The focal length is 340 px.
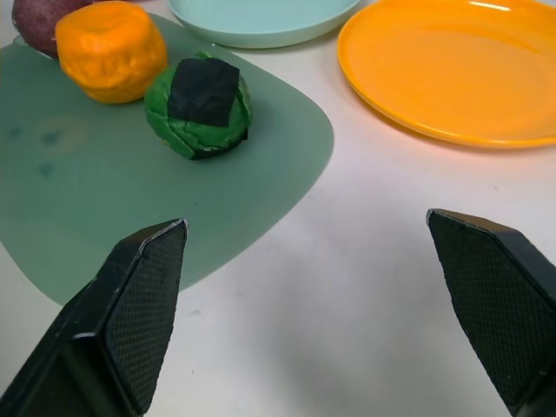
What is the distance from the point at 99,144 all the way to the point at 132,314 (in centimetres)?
20.9

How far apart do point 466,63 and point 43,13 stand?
0.336m

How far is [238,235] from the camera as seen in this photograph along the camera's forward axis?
0.621ft

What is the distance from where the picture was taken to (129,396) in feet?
0.206

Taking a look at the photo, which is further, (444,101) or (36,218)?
(444,101)

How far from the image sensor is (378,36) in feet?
0.973

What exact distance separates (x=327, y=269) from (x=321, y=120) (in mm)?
115

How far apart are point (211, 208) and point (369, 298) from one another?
0.100 m

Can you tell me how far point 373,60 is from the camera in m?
0.277

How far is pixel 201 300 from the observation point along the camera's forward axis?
0.557 feet

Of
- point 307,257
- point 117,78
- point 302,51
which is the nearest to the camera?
point 307,257

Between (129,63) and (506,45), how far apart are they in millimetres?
295

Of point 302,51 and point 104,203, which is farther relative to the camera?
point 302,51

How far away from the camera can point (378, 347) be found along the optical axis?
151mm

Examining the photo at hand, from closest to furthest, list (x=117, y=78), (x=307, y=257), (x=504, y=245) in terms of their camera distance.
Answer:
(x=504, y=245), (x=307, y=257), (x=117, y=78)

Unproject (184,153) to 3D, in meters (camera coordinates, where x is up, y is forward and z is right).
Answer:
(0.034, 0.211, -0.055)

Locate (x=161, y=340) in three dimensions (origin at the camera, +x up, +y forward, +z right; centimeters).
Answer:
(-3.0, 7.7, -2.5)

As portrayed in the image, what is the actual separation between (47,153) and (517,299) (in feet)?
0.896

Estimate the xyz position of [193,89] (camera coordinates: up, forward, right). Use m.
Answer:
(0.065, 0.187, -0.044)

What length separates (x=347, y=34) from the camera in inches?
11.40

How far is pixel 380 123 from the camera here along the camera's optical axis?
23.9 centimetres

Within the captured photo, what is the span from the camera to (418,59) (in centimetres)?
27.5

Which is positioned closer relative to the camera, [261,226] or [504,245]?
[504,245]
